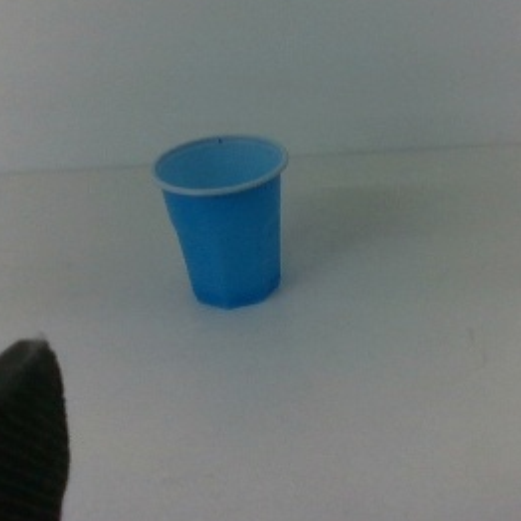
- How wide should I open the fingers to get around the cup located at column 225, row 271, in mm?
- 56 mm
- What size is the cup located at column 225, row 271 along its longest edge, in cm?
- 9.4 cm
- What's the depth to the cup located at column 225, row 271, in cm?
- 46.9 cm
